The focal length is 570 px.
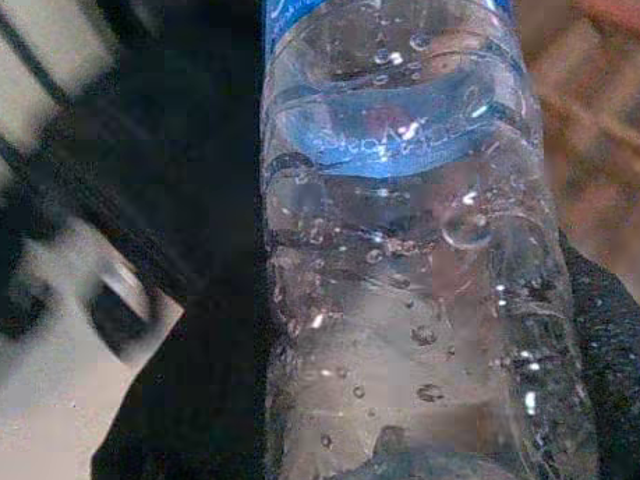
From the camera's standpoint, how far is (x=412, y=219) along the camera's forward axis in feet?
0.253

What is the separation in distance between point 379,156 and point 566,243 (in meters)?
0.030

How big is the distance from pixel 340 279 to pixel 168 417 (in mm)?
27

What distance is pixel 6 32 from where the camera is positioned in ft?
2.687

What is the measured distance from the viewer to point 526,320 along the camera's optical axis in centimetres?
6.7

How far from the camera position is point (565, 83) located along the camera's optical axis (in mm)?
345

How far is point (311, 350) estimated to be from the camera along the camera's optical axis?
0.074 m

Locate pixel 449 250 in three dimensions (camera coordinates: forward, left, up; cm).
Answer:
(7.4, -1.7, -0.1)

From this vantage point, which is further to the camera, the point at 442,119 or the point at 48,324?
the point at 48,324

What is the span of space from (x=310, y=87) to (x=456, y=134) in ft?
0.087

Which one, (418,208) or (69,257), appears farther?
(69,257)

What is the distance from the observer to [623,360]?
63 millimetres

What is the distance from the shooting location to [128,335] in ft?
2.577

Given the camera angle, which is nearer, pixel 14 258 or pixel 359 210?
pixel 359 210

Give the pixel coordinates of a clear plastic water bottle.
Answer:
(407, 221)

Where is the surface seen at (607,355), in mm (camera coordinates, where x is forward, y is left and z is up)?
(65, -33, -13)

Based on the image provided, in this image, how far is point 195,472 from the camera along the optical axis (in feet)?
0.205

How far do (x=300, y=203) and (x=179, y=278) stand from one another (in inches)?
21.04
